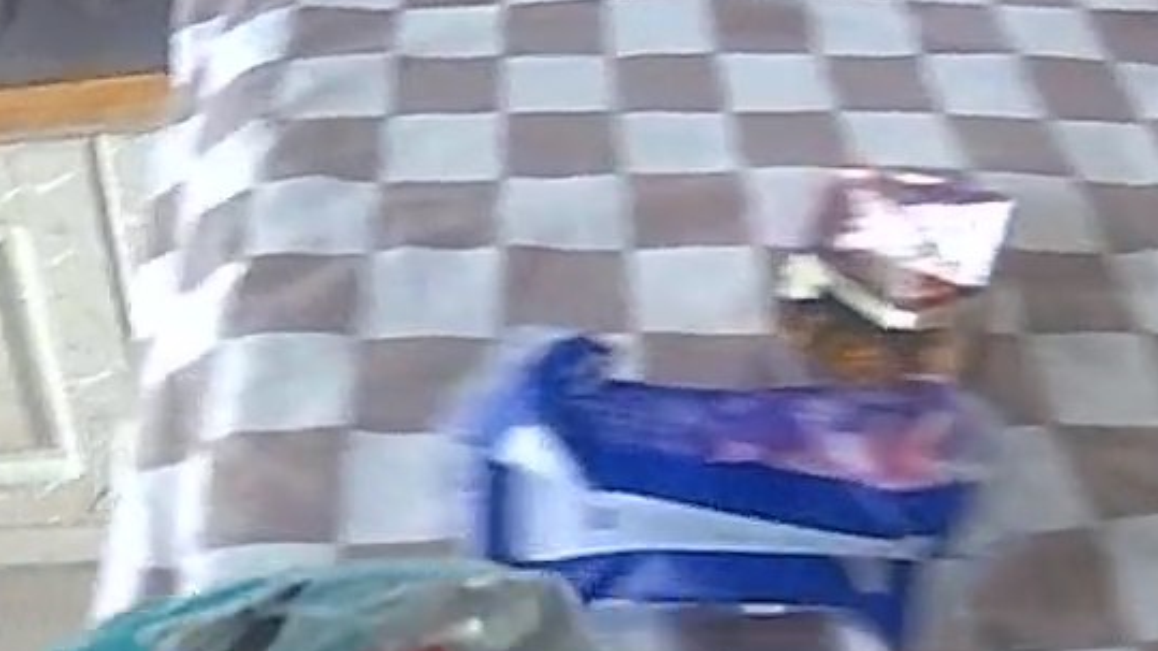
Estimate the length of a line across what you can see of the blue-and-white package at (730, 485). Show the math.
Actual span ~ 11.1 cm
Opposite edges: (465, 446), (967, 521)
Span in the image = sqrt((967 - 465)**2 + (521 - 446)**2) = 508 px
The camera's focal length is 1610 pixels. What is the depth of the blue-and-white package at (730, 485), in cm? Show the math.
Depth = focal length * actual span / span in the image = 1610 * 11.1 / 508 = 35.2 cm
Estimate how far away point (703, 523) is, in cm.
33.5
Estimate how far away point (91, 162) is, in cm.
108.4
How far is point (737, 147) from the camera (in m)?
0.497
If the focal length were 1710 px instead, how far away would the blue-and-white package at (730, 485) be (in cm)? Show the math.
Depth = focal length * actual span / span in the image = 1710 * 11.1 / 508 = 37.4 cm
